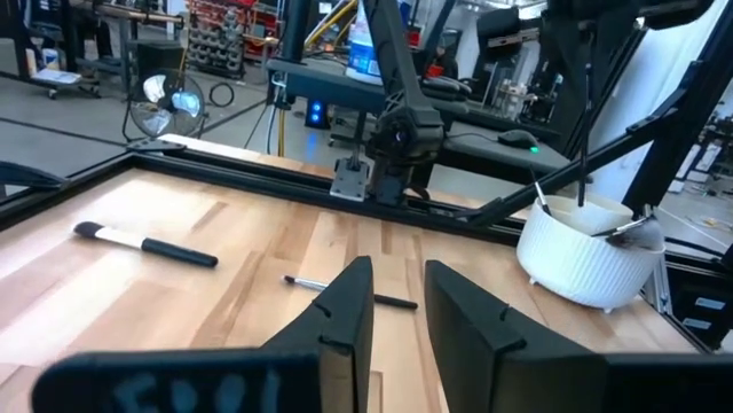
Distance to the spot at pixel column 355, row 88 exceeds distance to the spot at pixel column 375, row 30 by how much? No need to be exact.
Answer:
Approximately 281 mm.
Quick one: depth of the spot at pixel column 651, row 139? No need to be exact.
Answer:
Approximately 487 mm.
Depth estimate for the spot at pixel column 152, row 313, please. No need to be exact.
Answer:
Approximately 288 mm.
